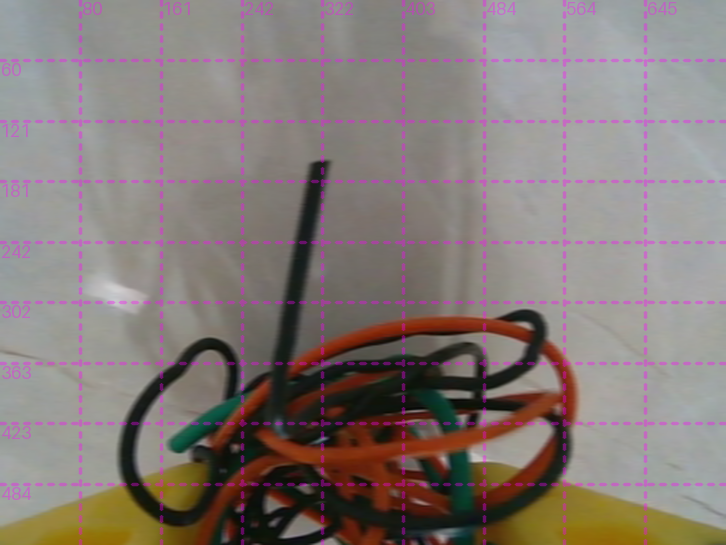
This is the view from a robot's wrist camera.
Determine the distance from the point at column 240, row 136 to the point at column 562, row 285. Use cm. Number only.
6.3
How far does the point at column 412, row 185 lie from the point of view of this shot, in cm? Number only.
9.5
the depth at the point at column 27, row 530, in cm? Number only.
6.7
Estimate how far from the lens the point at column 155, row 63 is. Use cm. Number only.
8.6
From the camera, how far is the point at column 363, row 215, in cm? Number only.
9.7
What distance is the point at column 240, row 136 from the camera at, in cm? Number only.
9.1
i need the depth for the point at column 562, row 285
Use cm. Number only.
10.4
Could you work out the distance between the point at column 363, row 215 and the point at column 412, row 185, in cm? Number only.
1.0
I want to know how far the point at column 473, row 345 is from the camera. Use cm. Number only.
10.0
